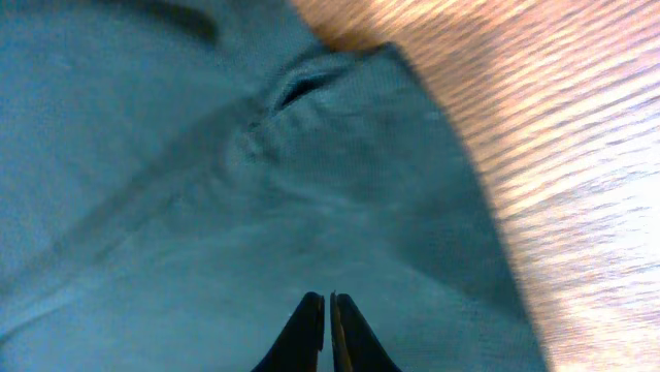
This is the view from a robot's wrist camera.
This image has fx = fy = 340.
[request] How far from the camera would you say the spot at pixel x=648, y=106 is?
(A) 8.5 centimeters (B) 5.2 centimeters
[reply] (A) 8.5 centimeters
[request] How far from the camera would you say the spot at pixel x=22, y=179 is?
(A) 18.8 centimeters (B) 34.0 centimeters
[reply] (A) 18.8 centimeters
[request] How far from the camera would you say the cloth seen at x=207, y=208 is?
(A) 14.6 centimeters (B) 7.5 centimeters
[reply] (A) 14.6 centimeters
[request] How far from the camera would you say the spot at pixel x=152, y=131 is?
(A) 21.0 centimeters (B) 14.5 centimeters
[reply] (B) 14.5 centimeters
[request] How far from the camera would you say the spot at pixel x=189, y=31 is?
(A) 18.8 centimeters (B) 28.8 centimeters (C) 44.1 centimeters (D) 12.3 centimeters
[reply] (D) 12.3 centimeters
